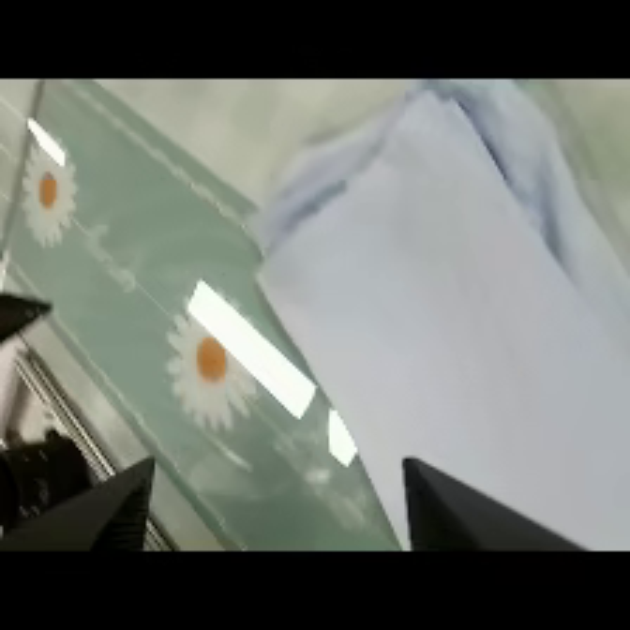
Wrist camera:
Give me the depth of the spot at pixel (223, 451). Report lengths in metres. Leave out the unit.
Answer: 0.515
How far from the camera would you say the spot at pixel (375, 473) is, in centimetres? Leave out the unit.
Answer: 40.4
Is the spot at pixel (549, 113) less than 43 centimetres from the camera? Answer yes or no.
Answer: Yes
